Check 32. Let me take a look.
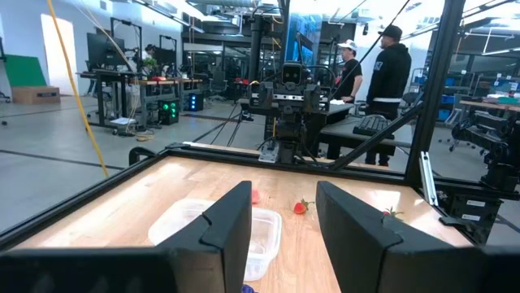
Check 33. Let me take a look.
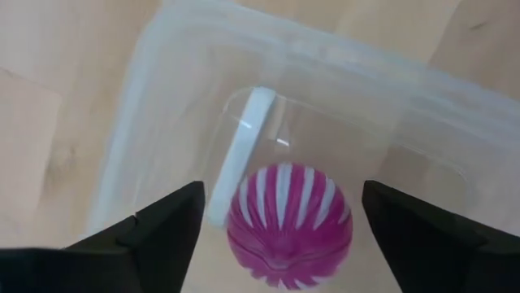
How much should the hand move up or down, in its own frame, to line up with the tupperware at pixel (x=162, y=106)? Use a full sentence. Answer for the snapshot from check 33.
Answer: For the arm to point straight at the tupperware at pixel (x=162, y=106), its up/down shift in the gripper's own frame is 1.1 inches up.
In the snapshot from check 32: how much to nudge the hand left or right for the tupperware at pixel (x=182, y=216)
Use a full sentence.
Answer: The arm's lateral step to align the jaws with the tupperware at pixel (x=182, y=216) is 6.0 inches left.
